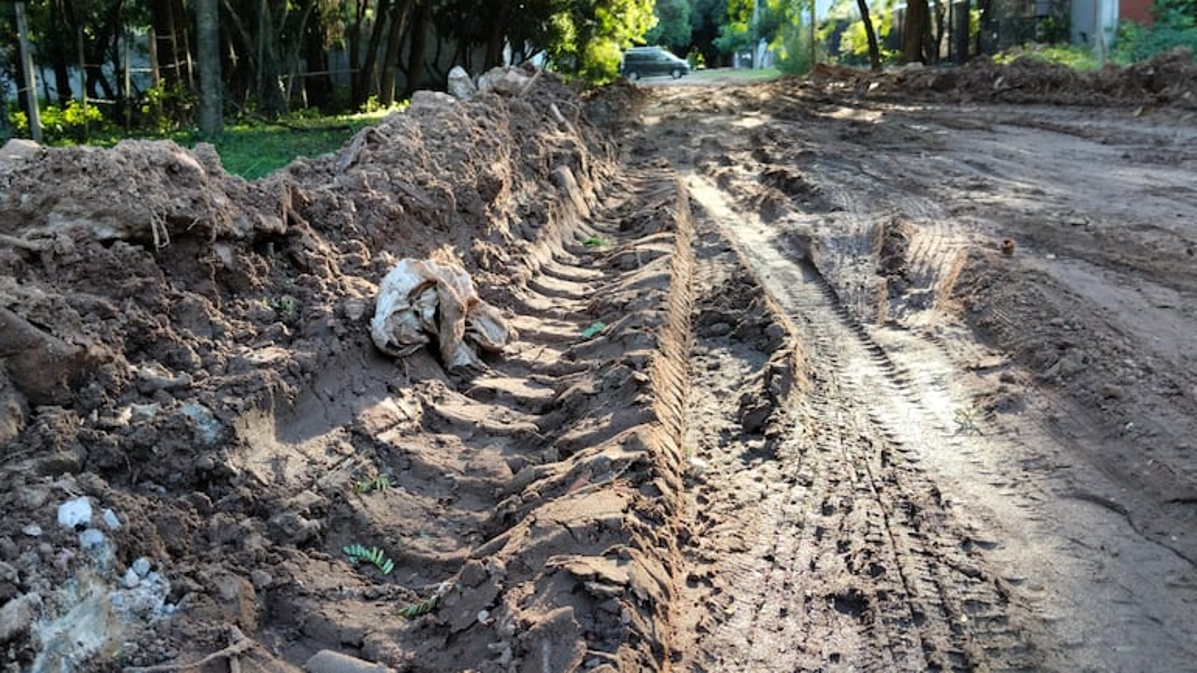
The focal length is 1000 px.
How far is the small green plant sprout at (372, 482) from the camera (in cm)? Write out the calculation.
Edge pixels: (354, 488), (389, 479)
Physical size ~ 16.3 cm
Size in pixels = sqrt((389 - 354)**2 + (488 - 479)**2) = 36 px
Depth = focal length * physical size / size in pixels = 1000 * 16.3 / 36 = 452.8 cm
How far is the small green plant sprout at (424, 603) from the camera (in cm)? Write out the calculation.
Edge pixels: (402, 616), (451, 584)
Physical size ~ 22.3 cm
Size in pixels = sqrt((451 - 402)**2 + (616 - 584)**2) = 59 px
Depth = focal length * physical size / size in pixels = 1000 * 22.3 / 59 = 378.0 cm
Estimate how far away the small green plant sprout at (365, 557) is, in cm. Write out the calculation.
Edge pixels: (343, 547), (395, 566)
Physical size ~ 22.6 cm
Size in pixels = sqrt((395 - 343)**2 + (566 - 547)**2) = 55 px
Depth = focal length * physical size / size in pixels = 1000 * 22.6 / 55 = 410.9 cm
